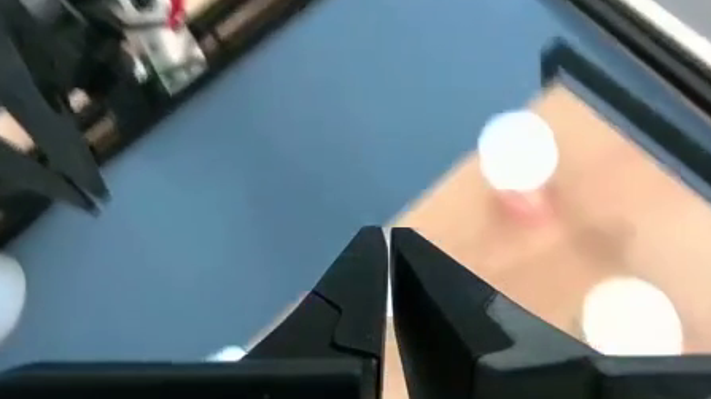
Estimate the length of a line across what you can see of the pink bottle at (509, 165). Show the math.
Physical size ≈ 2.7 cm
Endpoints: (479, 165), (557, 165)
Size in the image = 557 − 479 = 78 px
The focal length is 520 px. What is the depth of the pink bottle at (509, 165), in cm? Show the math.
Depth = focal length × physical size / size in the image = 520 × 2.7 / 78 = 18.0 cm
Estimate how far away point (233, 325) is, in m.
0.43
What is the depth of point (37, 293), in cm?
50.8
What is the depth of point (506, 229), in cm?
23.6
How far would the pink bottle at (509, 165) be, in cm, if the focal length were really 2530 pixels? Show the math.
Depth = focal length × physical size / size in the image = 2530 × 2.7 / 78 = 87.6 cm
